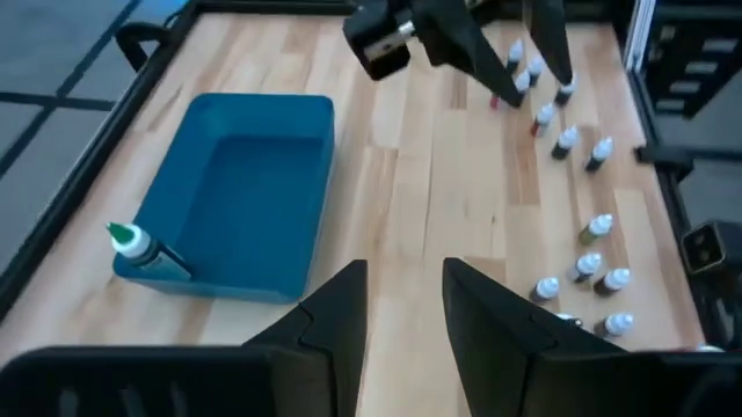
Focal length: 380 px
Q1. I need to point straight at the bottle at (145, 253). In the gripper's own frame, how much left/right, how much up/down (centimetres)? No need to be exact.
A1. It's 23 cm to the left and 10 cm down.

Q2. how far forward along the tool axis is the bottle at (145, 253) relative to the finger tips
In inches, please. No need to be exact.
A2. Roughly 9 in.

